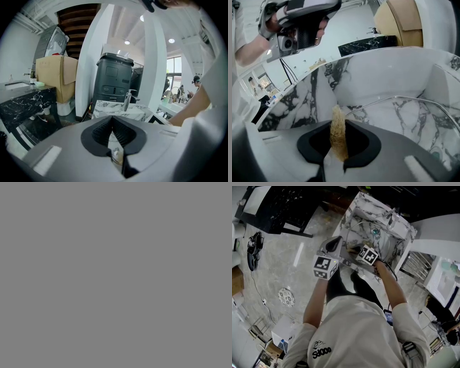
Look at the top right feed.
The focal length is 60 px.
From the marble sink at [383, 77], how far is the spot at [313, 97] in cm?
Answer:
The segment joining the marble sink at [383, 77] and the spot at [313, 97] has a length of 16.6 cm.
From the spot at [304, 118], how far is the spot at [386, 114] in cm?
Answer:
The segment joining the spot at [304, 118] and the spot at [386, 114] has a length of 20.5 cm.
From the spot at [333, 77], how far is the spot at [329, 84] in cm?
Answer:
The segment joining the spot at [333, 77] and the spot at [329, 84] has a length of 2.8 cm.
